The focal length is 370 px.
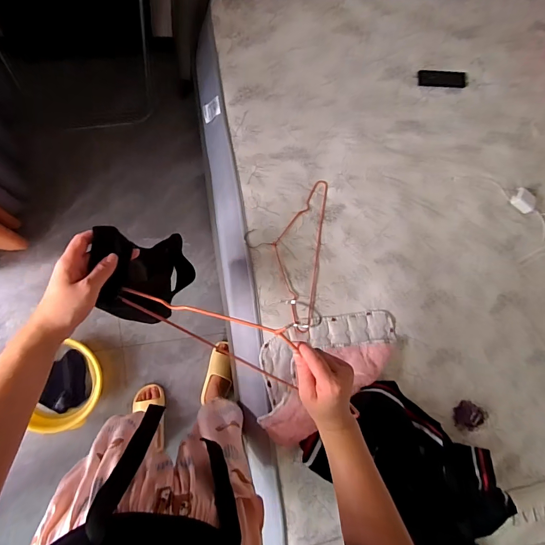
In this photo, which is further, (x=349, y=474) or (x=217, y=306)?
(x=217, y=306)

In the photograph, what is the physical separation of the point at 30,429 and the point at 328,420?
3.296ft

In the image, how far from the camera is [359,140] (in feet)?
3.25

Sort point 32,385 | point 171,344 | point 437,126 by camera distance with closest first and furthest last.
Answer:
point 32,385 → point 437,126 → point 171,344

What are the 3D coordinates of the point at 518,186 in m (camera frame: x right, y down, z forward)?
(0.671, -0.235, 1.093)

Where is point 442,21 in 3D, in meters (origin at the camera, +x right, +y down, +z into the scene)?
(0.447, -0.670, 1.053)

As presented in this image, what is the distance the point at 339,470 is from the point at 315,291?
1.702 ft

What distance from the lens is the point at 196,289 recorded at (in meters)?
1.33

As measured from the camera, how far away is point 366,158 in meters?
1.00

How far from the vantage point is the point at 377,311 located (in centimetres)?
95.7

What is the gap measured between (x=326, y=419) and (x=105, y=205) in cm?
112.5

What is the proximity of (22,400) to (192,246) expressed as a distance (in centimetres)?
101.3

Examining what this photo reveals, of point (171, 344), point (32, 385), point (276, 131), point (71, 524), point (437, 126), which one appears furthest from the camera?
point (171, 344)

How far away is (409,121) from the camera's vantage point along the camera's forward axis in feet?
3.37

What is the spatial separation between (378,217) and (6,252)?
1.17 m

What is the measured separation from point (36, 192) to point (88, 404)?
0.70 metres

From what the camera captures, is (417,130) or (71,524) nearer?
(71,524)

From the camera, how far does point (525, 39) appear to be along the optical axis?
1136 mm

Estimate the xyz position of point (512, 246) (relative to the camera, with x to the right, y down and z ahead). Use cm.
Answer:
(63.3, -6.7, 105.6)

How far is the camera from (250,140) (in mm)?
931

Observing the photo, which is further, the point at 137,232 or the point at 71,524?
the point at 137,232

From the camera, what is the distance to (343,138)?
979mm

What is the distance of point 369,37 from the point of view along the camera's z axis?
1.01m
